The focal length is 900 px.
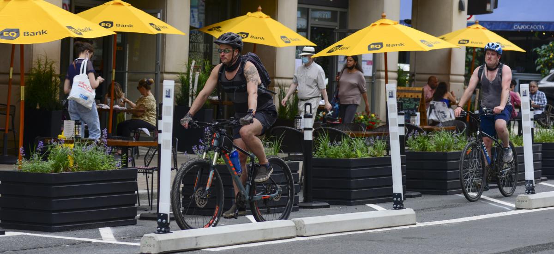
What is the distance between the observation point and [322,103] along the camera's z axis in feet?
57.8

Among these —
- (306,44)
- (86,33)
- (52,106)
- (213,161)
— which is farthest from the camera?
(306,44)

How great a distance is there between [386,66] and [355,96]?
198cm

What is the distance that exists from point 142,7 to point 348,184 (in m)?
7.62

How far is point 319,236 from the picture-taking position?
8000 millimetres

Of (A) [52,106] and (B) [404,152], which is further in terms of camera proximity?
(A) [52,106]

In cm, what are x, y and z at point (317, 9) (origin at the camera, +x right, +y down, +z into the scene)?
(92, -268, 2048)

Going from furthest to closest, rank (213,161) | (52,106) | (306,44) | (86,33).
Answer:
1. (306,44)
2. (52,106)
3. (86,33)
4. (213,161)

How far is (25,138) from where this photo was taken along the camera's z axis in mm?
13383

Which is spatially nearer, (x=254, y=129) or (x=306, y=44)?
(x=254, y=129)

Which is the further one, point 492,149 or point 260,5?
point 260,5

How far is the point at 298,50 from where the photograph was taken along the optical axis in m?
19.8

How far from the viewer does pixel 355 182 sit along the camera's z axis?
34.0ft

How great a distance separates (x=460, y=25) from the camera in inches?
882

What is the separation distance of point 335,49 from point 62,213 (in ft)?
19.6

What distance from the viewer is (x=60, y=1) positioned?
14.3 meters

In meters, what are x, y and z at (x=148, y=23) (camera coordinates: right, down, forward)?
(-1.85, -1.49, 12.97)

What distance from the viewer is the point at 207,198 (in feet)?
24.7

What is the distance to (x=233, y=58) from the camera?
8.04 metres

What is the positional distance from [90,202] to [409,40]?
591cm

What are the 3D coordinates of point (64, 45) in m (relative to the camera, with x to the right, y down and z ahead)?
(-3.87, -1.49, 16.36)

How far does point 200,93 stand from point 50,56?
665 centimetres

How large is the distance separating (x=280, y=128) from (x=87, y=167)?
3.19 m
